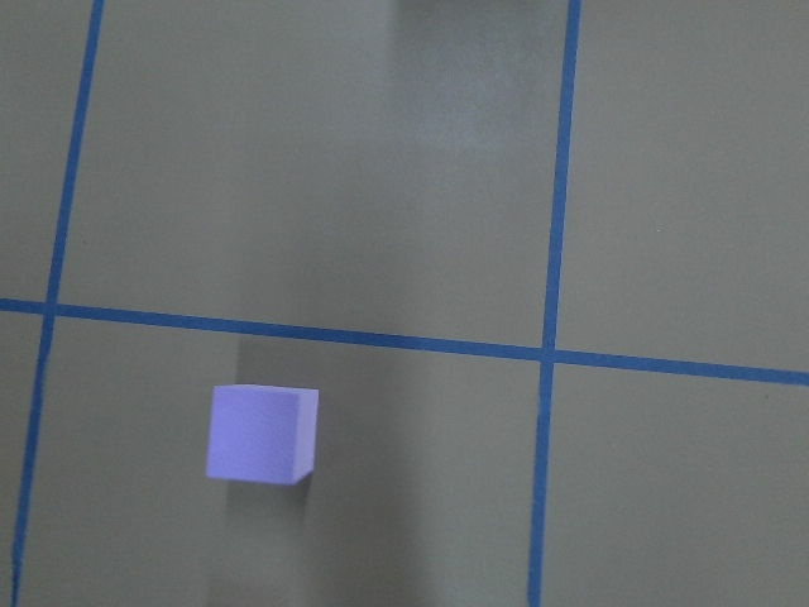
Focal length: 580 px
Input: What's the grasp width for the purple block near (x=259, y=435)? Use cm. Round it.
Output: 8 cm.
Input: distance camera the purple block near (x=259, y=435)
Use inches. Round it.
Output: 16 in.
